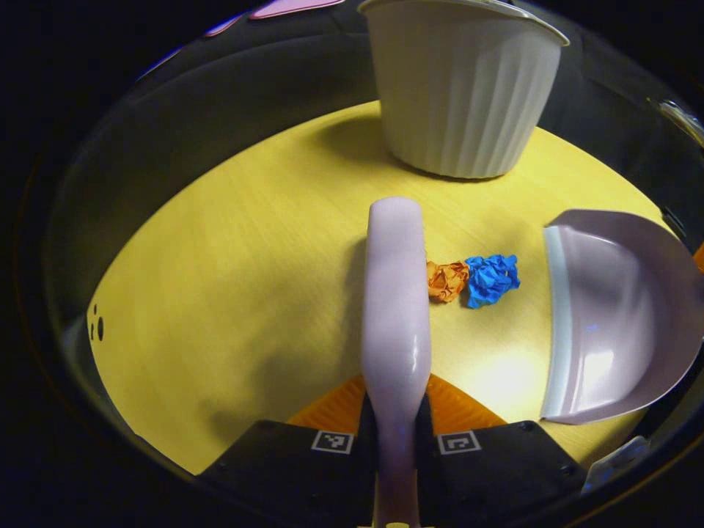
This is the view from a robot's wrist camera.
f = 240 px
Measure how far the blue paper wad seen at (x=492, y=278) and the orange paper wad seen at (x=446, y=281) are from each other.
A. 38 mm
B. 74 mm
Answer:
A.
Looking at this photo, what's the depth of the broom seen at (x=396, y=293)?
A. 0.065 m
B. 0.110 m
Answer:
B.
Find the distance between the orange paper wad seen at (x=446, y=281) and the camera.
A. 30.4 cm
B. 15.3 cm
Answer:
B.
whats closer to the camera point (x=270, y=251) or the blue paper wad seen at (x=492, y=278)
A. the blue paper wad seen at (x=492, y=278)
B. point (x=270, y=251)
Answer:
A.
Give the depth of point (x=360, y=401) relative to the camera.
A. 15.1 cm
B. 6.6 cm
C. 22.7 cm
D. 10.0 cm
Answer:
D.
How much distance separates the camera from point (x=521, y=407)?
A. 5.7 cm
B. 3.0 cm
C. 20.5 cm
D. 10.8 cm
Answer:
D.
